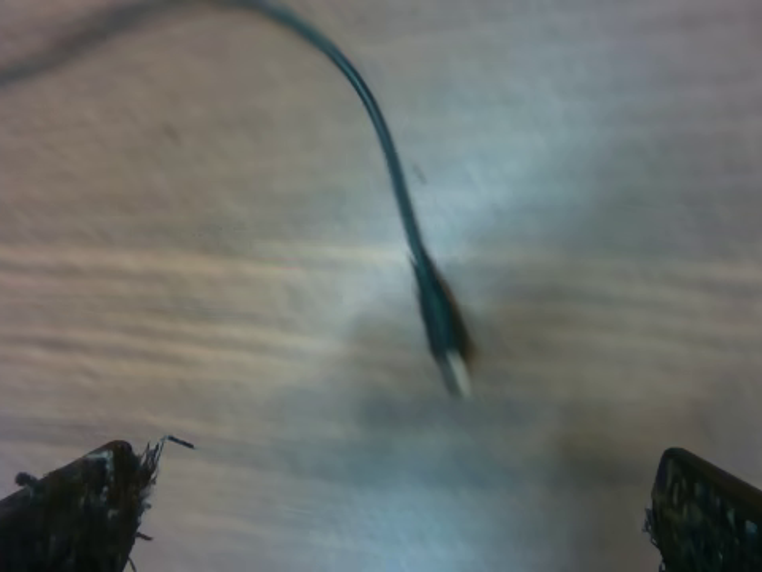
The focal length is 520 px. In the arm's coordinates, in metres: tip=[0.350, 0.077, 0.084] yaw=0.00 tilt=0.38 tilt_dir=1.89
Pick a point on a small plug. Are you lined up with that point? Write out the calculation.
Small plug: pixel (440, 316)
Going straight down, the gripper lands at: (439, 362)
Error right in the picture ≈ 0.000 m
Error up in the picture ≈ 0.016 m
Picture right, in the arm's axes = (cos(yaw), sin(yaw)) = (cos(0.00), sin(0.00)) = (1.000, 0.000)
Picture up, in the arm's axes = (-sin(yaw), cos(yaw)) = (0.000, 1.000)
Move = error right × picture right + error up × picture up = 0.000 × (1.000, 0.000) + 0.016 × (0.000, 1.000) = (0.000, 0.016) m
Goal = tip + move = (0.350, 0.077) + (0.000, 0.016) = (0.350, 0.093) m
Length of the move = √(0.000² + 0.016²) = 0.016 m
Lined up (within 0.02 m)? 0.016 < 0.02, so yes
